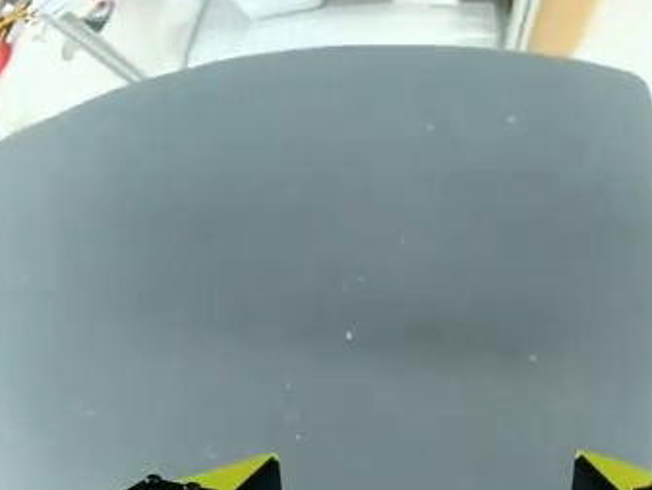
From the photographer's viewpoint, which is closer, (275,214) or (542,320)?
(542,320)

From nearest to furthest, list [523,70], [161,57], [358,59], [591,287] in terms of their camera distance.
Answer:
[591,287] < [523,70] < [358,59] < [161,57]

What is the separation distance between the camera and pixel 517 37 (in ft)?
2.440

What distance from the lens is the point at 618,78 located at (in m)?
0.248

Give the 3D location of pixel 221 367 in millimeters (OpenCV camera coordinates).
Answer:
(-81, 87, 292)

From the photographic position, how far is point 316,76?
316 millimetres

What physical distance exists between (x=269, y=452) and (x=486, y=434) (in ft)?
0.509

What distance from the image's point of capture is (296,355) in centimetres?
27.7

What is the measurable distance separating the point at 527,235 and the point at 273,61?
252mm

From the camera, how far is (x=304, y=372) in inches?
10.75

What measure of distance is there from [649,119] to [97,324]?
0.500 meters

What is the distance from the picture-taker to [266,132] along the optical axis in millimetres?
318

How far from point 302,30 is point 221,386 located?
42.69 inches

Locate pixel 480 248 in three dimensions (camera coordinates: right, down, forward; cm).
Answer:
(10.0, 0.1, 25.5)

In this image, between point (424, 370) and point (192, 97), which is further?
point (192, 97)

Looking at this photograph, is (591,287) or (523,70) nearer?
(591,287)

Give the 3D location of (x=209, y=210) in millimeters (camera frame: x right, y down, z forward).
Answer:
(-93, -29, 319)

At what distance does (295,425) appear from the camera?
268 mm

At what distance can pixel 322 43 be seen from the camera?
106.0cm

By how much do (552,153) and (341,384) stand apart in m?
0.218

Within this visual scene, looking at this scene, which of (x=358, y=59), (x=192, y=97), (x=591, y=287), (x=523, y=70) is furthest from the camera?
(x=192, y=97)

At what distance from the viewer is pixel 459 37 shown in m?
0.958

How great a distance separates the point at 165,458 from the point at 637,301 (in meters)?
0.387
